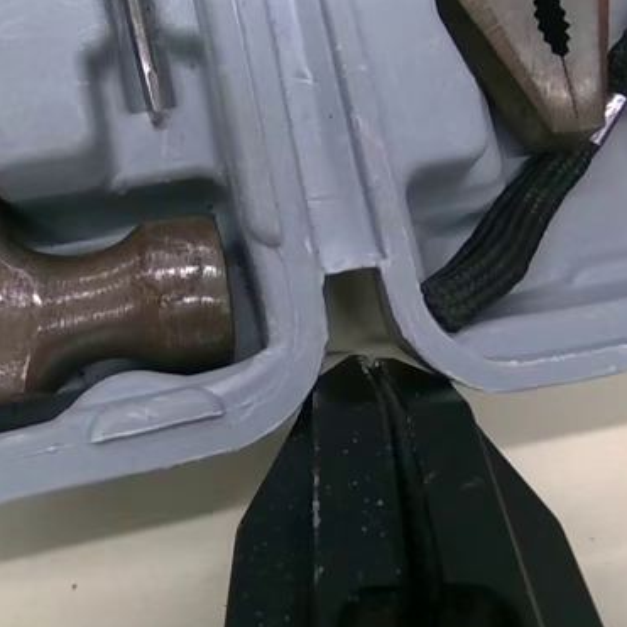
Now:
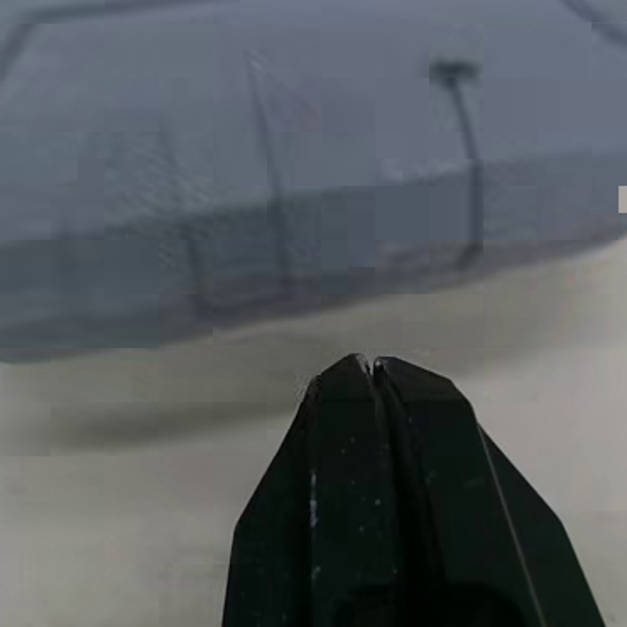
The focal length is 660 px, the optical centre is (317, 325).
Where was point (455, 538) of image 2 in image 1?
on the gripper
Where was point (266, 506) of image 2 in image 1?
on the gripper
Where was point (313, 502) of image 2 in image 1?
on the gripper
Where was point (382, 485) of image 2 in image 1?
on the gripper
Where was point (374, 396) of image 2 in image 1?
on the gripper
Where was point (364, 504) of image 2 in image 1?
on the gripper
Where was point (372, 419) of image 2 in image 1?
on the gripper
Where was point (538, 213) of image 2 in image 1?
moved
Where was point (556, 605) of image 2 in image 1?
on the gripper
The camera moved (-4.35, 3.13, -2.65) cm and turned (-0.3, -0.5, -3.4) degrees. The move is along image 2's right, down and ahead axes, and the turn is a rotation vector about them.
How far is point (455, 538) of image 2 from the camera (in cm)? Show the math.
Match in image 1: it moves with the camera, so can't triangulate
Depth ≈ 5.8 cm
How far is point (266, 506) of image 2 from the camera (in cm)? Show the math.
Match in image 1: it moves with the camera, so can't triangulate
Depth ≈ 6.7 cm
